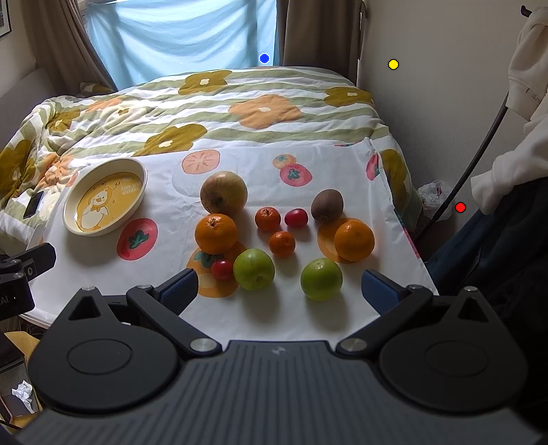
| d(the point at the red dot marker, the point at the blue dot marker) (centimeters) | 147.4 |
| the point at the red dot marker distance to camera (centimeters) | 73.4 |
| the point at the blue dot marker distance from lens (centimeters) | 150.4 |
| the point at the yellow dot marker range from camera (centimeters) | 100.0 |
